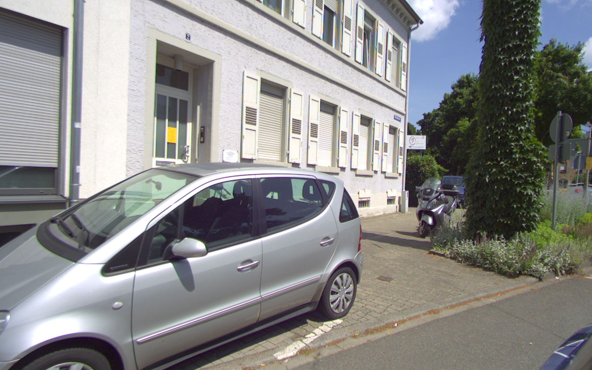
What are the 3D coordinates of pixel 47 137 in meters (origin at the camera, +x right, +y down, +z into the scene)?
(-3.58, -0.65, 4.87)

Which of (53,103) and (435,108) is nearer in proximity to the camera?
(53,103)

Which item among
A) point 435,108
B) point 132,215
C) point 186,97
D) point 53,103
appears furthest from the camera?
point 435,108

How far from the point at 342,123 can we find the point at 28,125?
27.4 ft

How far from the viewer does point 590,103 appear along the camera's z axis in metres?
21.8

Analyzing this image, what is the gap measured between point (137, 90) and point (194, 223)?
10.1 ft

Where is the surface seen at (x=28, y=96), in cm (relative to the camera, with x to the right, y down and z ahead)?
(-370, -117, 468)

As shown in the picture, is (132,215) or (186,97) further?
(186,97)

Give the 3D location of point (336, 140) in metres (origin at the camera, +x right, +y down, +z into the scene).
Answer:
(1.28, -1.35, 10.99)

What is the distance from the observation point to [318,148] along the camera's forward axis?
10052mm

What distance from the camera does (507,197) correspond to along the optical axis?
21.7ft

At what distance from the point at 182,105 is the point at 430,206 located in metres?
6.45

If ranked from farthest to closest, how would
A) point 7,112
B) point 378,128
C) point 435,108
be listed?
1. point 435,108
2. point 378,128
3. point 7,112

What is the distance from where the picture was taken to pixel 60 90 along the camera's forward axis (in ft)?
16.3

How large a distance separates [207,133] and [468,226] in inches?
221

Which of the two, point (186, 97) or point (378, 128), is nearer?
point (186, 97)

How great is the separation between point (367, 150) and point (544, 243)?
7.40 m

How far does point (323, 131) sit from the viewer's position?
10607mm

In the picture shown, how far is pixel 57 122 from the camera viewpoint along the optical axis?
16.2ft

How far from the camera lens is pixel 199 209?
12.9 ft

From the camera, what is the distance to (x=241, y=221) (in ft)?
14.9

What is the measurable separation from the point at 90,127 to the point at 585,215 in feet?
33.3

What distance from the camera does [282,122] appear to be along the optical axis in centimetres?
900
